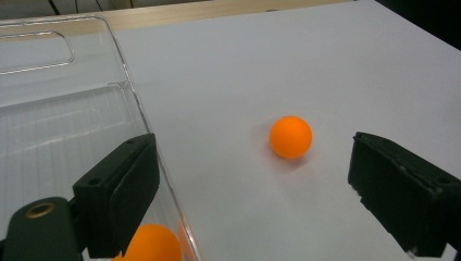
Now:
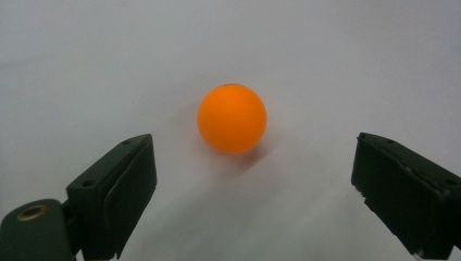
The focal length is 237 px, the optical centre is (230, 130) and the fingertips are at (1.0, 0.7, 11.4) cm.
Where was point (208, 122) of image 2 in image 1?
[275, 136]
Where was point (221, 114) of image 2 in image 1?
[286, 132]
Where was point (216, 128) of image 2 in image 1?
[280, 141]
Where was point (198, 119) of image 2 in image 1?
[270, 134]
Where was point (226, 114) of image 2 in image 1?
[289, 132]
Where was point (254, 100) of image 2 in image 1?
[305, 126]
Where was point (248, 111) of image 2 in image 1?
[301, 132]
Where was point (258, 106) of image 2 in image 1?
[307, 130]
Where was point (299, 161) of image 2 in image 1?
[328, 169]
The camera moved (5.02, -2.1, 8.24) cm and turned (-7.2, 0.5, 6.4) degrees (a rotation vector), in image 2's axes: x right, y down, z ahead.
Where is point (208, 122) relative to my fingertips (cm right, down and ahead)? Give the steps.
Match in image 1: (275, 136)
Lens distortion: small
Corrected for the turn = (275, 136) rotated by (7.2, -0.5, -6.4) degrees = (272, 101)
Shift in x = 272 - 208 = 64 px
Pixels from centre = 272 - 230 = 42 px
Depth = (focal length * move right - pixels from centre * move ahead) / shift = (237 * 5.02 - 42 * 8.24) / 64 = (1189.74 - 346.08) / 64 = 843.66 / 64 = 13.2 cm
Right of the camera = (x - centre x) * depth / focal length = (208 - 230) * 13.2 / 237 = -1.2 cm
Down from the camera = (y - centre y) * depth / focal length = (122 - 130) * 13.2 / 237 = -0.4 cm
Offset = (right, down, depth) - fingertips = (-1.2, -0.4, 13.2) - (1.0, 0.7, 11.4) = (-2.2, -1.1, 1.8) cm
Between the fingers? no
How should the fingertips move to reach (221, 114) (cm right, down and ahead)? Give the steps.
Match in image 1: (286, 132)
Lens distortion: small
Corrected for the turn = (286, 132) rotated by (7.2, -0.5, -6.4) degrees = (282, 96)
Shift in x = 282 - 221 = 61 px
Pixels from centre = 282 - 230 = 52 px
Depth = (focal length * move right - pixels from centre * move ahead) / shift = (237 * 5.02 - 52 * 8.24) / 61 = (1189.74 - 428.48) / 61 = 761.26 / 61 = 12.5 cm
Right of the camera = (x - centre x) * depth / focal length = (221 - 230) * 12.5 / 237 = -0.5 cm
Down from the camera = (y - centre y) * depth / focal length = (114 - 130) * 12.5 / 237 = -0.8 cm
Offset = (right, down, depth) - fingertips = (-0.5, -0.8, 12.5) - (1.0, 0.7, 11.4) = (-1.5, -1.5, 1.1) cm
Between the fingers? no
